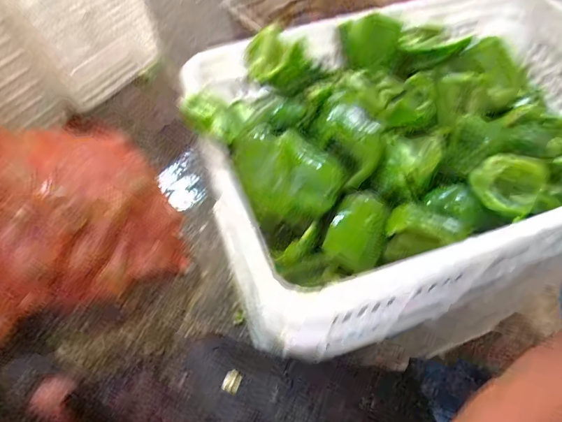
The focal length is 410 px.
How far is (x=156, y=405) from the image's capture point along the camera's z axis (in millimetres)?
852

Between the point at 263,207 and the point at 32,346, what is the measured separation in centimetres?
67.4

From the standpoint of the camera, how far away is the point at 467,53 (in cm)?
50.5

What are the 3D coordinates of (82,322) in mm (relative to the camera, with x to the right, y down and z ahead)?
(-410, 230, 841)

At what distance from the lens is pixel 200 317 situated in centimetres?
90.2

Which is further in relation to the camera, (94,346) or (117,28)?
(117,28)

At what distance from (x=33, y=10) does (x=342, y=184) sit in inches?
43.77

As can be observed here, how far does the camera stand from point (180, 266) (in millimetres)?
906

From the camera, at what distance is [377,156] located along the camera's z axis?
390 mm

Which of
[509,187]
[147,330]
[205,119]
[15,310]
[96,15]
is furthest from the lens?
[96,15]

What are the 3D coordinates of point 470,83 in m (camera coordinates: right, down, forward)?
(0.229, -0.154, 0.491)

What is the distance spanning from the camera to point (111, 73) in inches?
50.02

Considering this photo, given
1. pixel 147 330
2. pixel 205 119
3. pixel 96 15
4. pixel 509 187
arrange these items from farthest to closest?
pixel 96 15, pixel 147 330, pixel 509 187, pixel 205 119

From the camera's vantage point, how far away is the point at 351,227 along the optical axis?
1.346 ft

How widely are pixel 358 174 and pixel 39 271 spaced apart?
27.16 inches

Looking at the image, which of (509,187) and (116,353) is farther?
(116,353)

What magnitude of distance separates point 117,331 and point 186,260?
0.20m

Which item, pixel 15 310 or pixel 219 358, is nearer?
pixel 15 310

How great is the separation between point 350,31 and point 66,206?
0.60m

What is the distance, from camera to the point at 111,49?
48.73 inches

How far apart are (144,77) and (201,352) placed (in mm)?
795

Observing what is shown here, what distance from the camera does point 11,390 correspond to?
77.5 centimetres

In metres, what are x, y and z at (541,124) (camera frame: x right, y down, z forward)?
(0.318, -0.105, 0.498)
